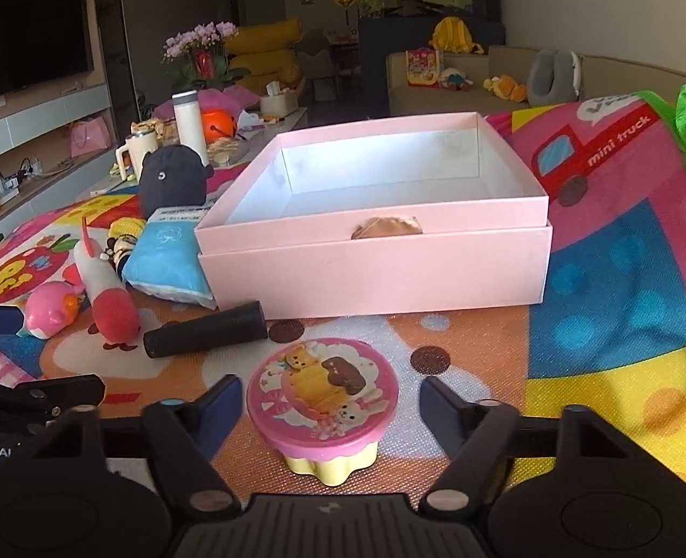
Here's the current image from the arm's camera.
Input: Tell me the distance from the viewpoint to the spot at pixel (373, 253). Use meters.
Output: 0.209 meters, roughly.
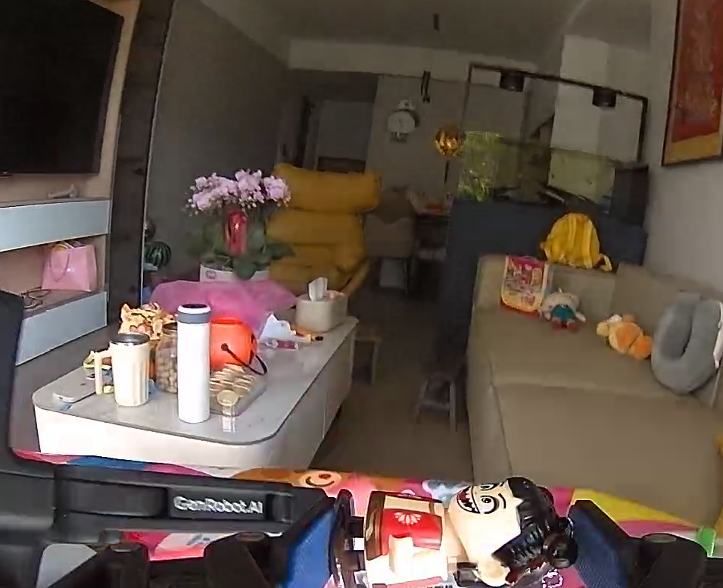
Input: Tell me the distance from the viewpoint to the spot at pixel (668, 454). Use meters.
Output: 0.933 meters, roughly.
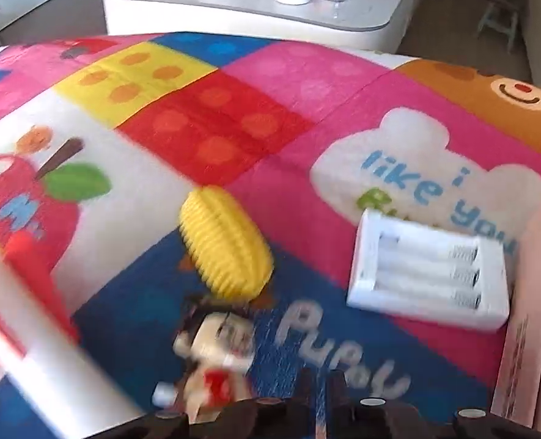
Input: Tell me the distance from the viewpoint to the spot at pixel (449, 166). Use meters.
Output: 0.273 meters, roughly.
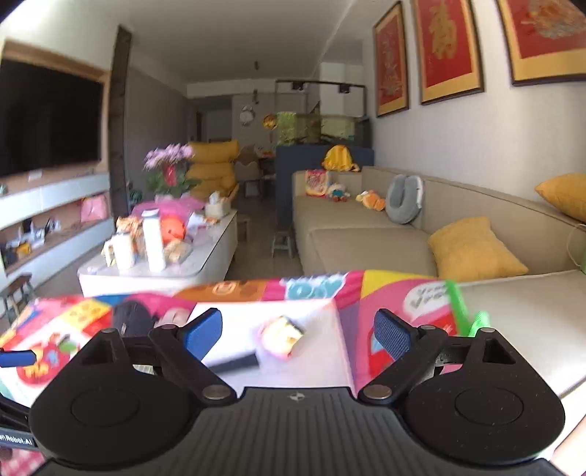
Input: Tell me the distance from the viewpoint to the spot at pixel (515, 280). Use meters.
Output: 0.312 meters, roughly.
